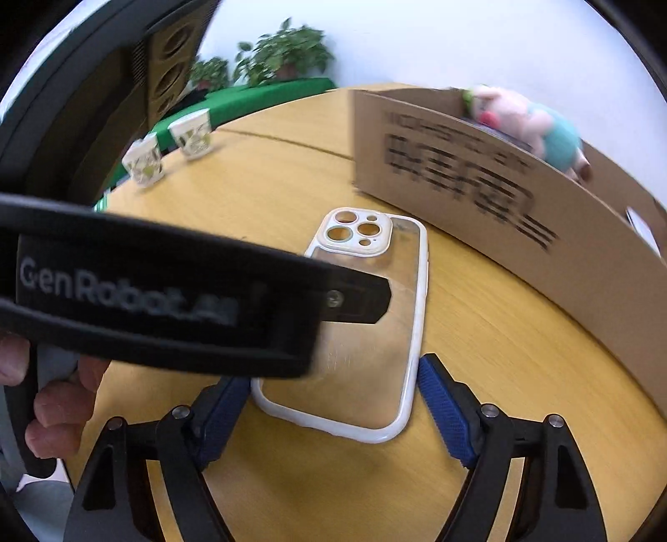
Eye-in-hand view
Which is closer: pixel x=346, y=204, pixel x=427, y=159?

pixel x=427, y=159

What's the z-distance of pixel x=523, y=297 from the camera? No need to be exact. Spell it out.

fourteen centimetres

distance camera pixel x=482, y=199
No need to be exact. Spell it out.

thirteen centimetres

Pixel x=163, y=372: less than 8 centimetres from camera?

no

What's the camera's distance to pixel x=302, y=79? No need to be exact. Spell it out.

ninety centimetres

What's the depth to pixel x=494, y=216? No need to be exact. Spell it out.

thirteen centimetres

Please estimate how far pixel x=302, y=79 lies from pixel x=163, y=372. No need to be exact. Spell it out.

one hundred thirty centimetres

How far apart are pixel x=346, y=204 and pixel x=427, y=159 in real space, point to point? No need to be exact. Spell it out.

eight centimetres

